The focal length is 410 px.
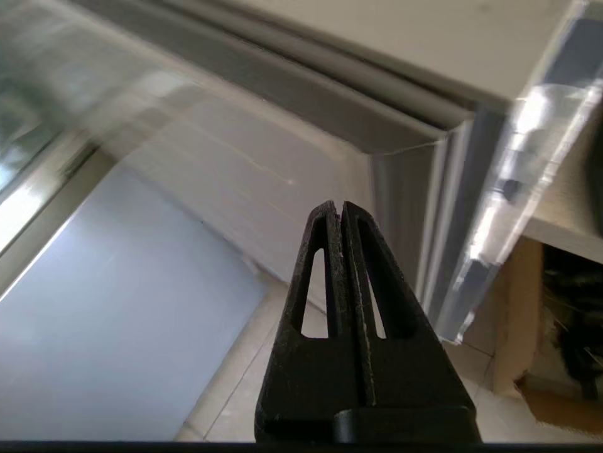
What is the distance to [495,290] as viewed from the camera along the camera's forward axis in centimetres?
120.7

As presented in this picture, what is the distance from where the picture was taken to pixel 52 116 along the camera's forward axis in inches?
24.30

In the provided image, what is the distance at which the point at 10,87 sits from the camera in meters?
0.561

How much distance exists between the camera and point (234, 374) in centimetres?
127.1

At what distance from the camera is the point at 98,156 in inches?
26.66

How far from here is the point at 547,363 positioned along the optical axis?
3.507 feet

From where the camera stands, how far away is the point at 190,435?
3.804 ft
